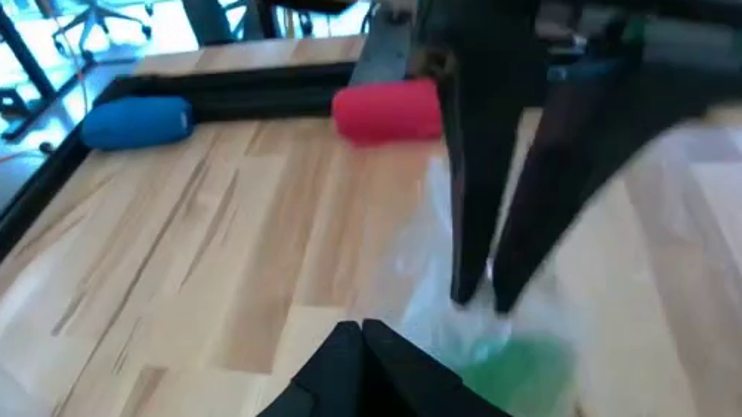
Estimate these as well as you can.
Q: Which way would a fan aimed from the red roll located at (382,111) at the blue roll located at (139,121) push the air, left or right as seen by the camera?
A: left
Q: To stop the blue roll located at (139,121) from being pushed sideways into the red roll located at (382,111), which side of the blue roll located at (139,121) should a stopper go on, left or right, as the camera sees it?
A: right
